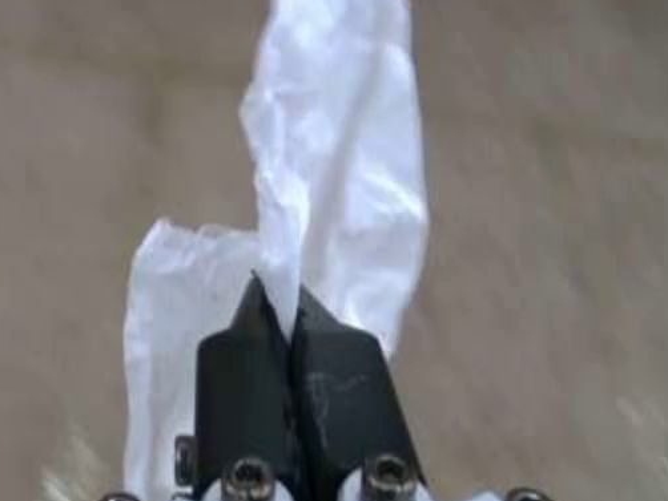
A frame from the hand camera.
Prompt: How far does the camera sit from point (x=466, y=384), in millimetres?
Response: 674 mm.

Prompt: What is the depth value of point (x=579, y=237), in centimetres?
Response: 83.7 cm.

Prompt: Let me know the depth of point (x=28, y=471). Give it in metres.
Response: 0.515 m.

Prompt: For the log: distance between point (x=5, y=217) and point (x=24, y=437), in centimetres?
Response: 22.1 cm.

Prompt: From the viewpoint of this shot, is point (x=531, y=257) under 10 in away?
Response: No.

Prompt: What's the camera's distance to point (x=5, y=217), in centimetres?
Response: 66.4 cm.

